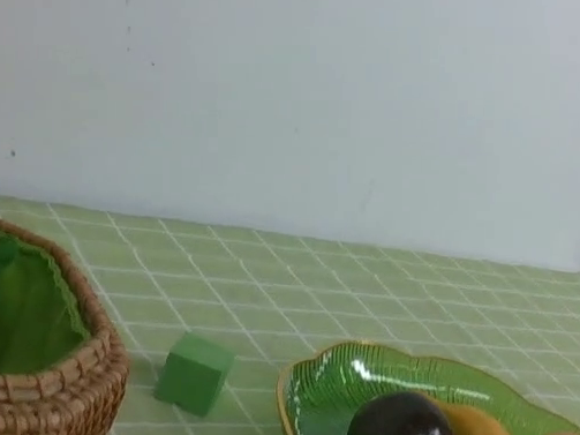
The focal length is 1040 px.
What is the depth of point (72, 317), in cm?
41.4
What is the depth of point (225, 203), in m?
0.92
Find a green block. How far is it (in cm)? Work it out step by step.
Location: (190, 381)
Edges: (178, 407), (208, 340)
Size in pixels = √((208 - 178)² + (407 - 340)²) = 73 px
Real size ≈ 4.2 cm
Distance = focal length × real size / size in pixels = 1040 × 4.2 / 73 = 59.8 cm
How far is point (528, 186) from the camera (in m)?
1.08
